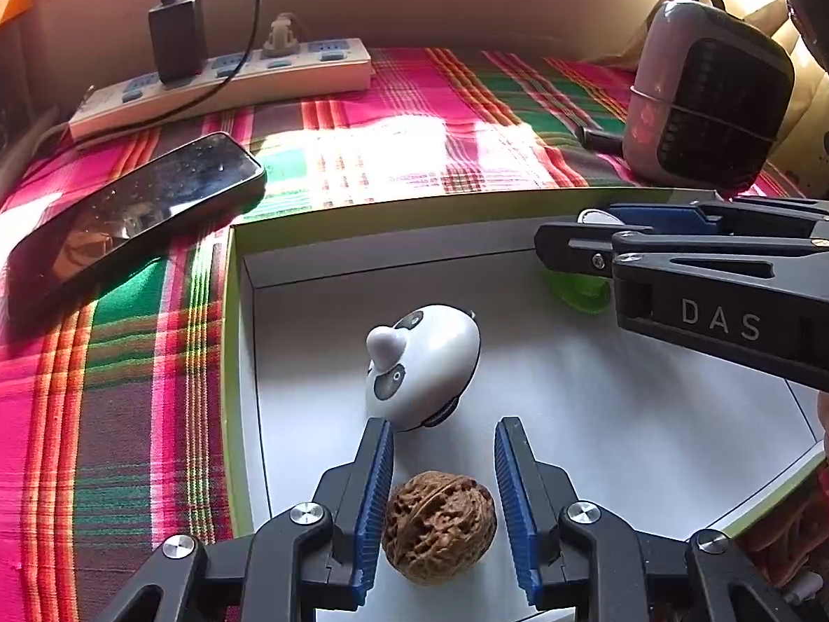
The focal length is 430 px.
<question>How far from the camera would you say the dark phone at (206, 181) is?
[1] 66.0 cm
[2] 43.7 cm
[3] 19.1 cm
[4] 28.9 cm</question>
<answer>[3]</answer>
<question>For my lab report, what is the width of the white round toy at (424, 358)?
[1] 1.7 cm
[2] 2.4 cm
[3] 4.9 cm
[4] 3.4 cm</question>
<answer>[4]</answer>
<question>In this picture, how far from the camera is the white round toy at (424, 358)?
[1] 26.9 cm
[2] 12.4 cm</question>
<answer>[2]</answer>
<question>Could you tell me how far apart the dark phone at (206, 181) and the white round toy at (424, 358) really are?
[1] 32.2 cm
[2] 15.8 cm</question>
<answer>[2]</answer>
